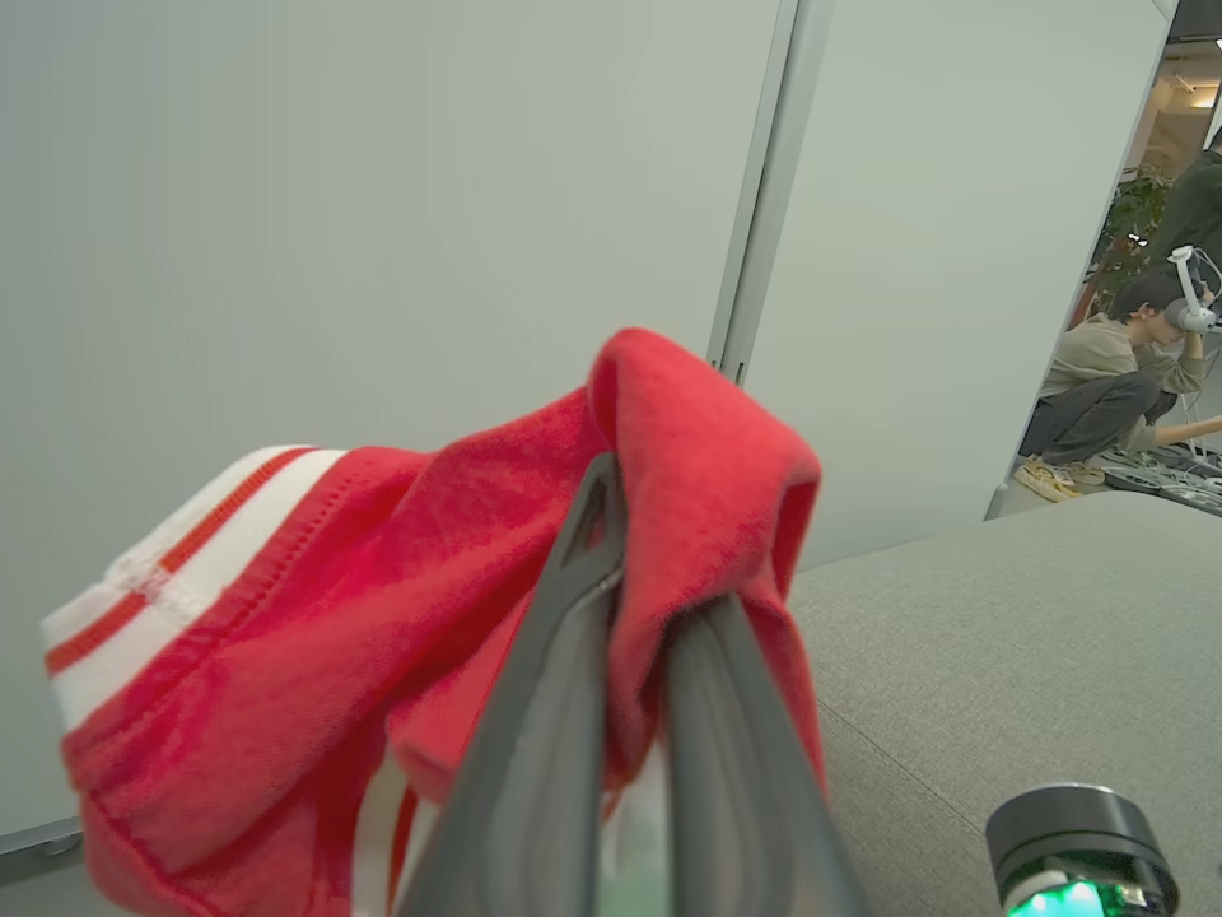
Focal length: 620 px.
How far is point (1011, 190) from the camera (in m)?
1.005
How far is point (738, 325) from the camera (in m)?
0.782
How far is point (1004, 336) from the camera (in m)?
1.175
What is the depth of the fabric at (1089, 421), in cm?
209.9
